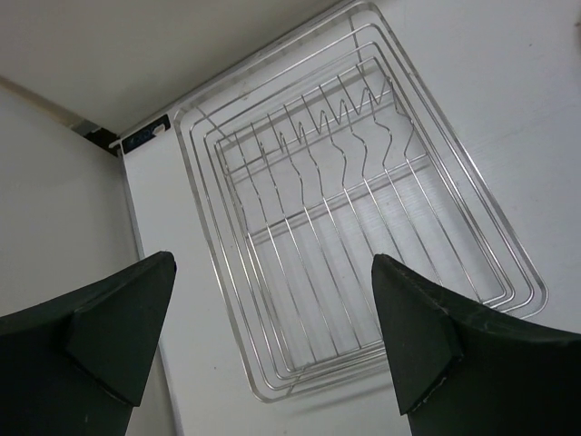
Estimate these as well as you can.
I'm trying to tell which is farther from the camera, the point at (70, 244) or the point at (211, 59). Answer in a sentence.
Out of the point at (70, 244) and the point at (211, 59), the one further from the camera is the point at (211, 59).
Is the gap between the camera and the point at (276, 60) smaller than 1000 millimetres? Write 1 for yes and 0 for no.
1
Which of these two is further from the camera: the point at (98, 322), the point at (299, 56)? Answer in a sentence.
Ranking the point at (98, 322) and the point at (299, 56) by depth, the farther comes out as the point at (299, 56).
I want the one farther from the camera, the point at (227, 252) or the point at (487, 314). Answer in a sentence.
Measured from the camera, the farther of the point at (227, 252) and the point at (487, 314) is the point at (227, 252).
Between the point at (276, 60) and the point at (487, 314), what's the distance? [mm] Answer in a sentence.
In the real scene, the point at (276, 60) and the point at (487, 314) are separated by 593 millimetres, point to point.
